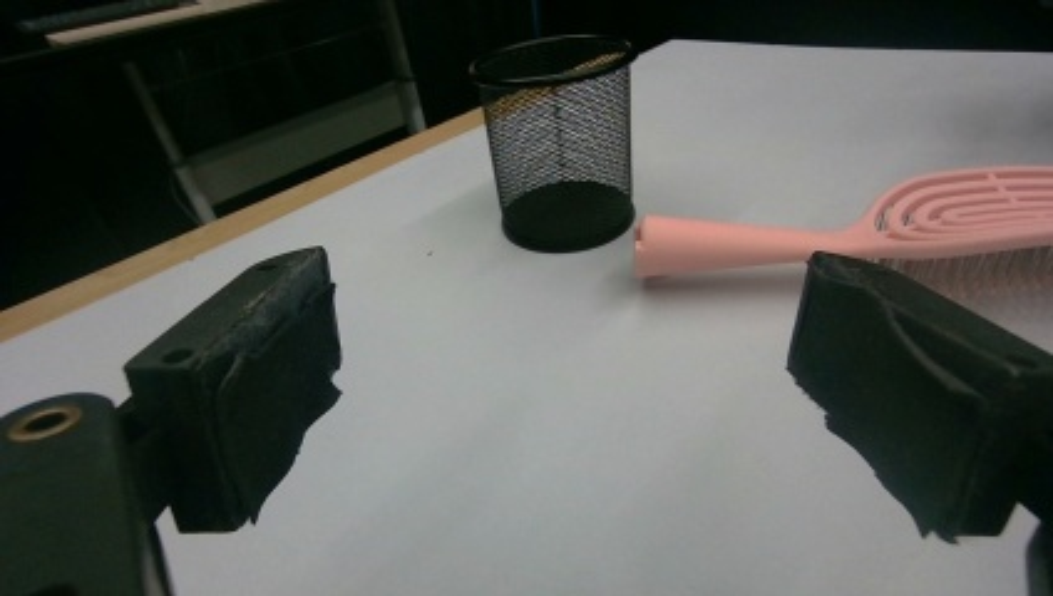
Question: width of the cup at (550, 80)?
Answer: approx. 7.6cm

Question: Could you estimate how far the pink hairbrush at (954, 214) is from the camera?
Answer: approx. 23.2cm

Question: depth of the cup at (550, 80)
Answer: approx. 24.9cm

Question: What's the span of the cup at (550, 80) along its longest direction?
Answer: approx. 12.6cm

